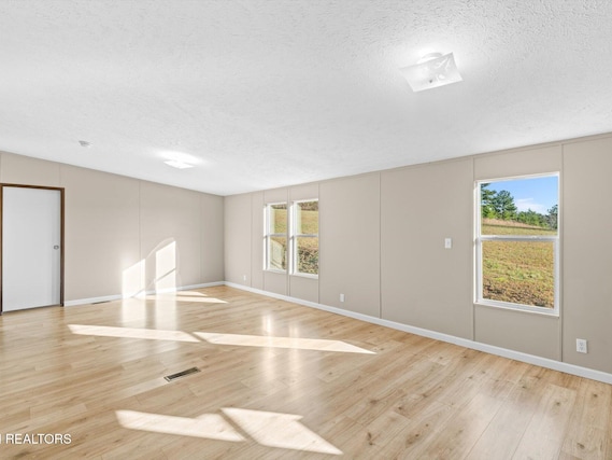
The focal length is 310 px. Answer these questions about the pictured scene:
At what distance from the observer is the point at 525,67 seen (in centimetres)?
193

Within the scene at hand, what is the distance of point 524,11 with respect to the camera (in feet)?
4.88

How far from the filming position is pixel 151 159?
5.14 meters

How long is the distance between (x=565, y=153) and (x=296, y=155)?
9.97ft

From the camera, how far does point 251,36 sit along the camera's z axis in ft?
6.28

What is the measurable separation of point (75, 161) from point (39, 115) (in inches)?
89.4

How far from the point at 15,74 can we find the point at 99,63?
90 centimetres

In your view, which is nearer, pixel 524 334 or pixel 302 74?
pixel 302 74

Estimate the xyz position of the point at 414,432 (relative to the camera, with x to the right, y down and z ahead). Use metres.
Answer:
(0.76, 1.41, 2.13)

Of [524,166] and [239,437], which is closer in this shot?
[239,437]

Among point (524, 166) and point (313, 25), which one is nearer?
point (313, 25)

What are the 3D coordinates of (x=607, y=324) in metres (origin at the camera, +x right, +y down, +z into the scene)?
(2.79, 0.88, 2.74)

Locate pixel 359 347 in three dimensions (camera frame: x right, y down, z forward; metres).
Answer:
(0.66, 1.43, 3.73)

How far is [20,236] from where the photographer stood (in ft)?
18.1

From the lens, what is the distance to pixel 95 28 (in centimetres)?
196

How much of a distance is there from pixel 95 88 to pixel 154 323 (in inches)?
131

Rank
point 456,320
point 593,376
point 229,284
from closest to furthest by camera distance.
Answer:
point 593,376 < point 456,320 < point 229,284

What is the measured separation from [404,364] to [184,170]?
481 centimetres

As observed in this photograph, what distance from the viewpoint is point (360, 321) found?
483 centimetres

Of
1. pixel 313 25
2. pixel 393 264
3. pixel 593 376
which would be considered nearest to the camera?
pixel 313 25

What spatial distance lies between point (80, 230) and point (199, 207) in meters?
2.44

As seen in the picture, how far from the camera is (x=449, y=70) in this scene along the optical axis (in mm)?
1930

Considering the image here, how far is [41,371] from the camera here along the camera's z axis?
318cm
